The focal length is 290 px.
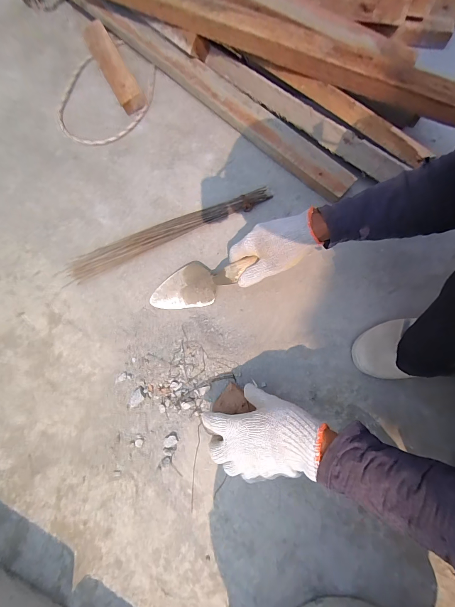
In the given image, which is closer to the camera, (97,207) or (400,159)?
(400,159)

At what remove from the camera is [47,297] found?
55.5cm

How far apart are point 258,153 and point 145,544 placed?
73.3 centimetres

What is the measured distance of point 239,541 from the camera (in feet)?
1.43

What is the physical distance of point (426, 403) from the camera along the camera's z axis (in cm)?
48.4

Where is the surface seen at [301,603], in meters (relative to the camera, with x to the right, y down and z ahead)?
(0.103, 0.418, 0.410)

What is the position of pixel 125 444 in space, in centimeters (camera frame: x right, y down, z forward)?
(-16.8, 23.0, 47.6)

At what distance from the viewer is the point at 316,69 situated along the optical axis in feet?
1.79

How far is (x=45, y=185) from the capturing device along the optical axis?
2.053 ft

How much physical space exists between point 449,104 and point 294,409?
0.58 m

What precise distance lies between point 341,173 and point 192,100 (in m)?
0.38

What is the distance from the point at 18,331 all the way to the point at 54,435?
0.20 meters

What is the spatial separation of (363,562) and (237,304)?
0.43m

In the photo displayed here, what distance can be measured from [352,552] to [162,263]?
56.0cm

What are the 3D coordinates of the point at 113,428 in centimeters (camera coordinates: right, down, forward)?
(-19.0, 20.8, 48.3)

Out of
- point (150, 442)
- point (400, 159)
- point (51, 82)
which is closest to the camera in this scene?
point (150, 442)

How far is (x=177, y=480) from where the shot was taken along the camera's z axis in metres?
0.46

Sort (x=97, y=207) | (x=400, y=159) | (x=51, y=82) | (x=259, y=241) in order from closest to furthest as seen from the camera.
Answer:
1. (x=259, y=241)
2. (x=400, y=159)
3. (x=97, y=207)
4. (x=51, y=82)

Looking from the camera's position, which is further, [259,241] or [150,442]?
[150,442]

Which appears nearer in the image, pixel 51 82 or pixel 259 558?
pixel 259 558

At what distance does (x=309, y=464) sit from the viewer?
0.33 m

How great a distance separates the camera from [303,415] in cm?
35.0

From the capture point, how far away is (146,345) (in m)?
0.52
